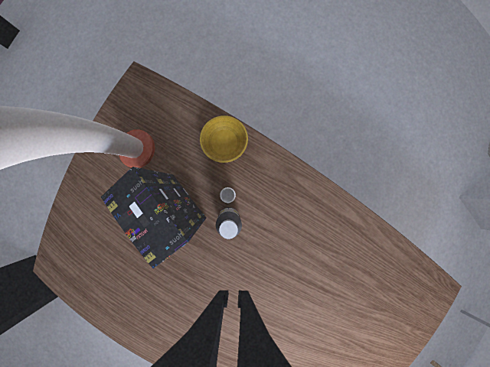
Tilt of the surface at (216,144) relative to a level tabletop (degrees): 1 deg
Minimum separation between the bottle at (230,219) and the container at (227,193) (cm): 1.1 cm
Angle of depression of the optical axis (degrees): 86 deg
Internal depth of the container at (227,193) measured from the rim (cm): 2.3 cm
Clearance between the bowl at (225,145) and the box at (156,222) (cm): 8.7 cm
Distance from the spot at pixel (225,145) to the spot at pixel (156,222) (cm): 27.4 cm
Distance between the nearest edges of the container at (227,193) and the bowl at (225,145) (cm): 5.3 cm
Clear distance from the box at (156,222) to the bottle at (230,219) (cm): 2.7 cm
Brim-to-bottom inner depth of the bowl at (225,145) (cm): 3.8 cm
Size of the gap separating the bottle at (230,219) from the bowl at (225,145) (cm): 9.6 cm
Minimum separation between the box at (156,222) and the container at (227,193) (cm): 5.4 cm
